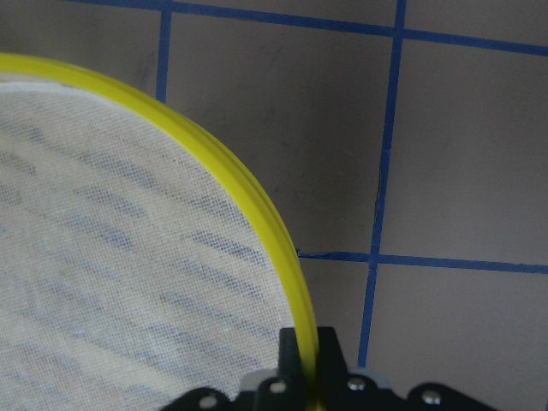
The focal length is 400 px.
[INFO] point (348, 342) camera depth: 438 mm
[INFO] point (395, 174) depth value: 420 mm
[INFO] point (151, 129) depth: 148 mm
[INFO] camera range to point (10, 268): 169 mm
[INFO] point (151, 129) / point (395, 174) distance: 321 mm
